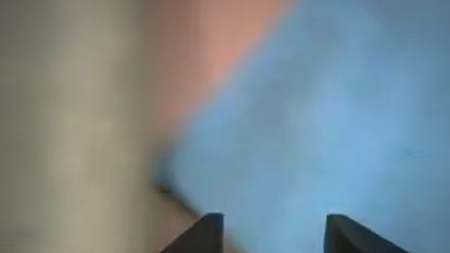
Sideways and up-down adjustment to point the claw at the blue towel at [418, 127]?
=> 6 centimeters to the right / 1 centimeter up
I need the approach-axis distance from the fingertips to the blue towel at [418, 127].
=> 7 centimeters
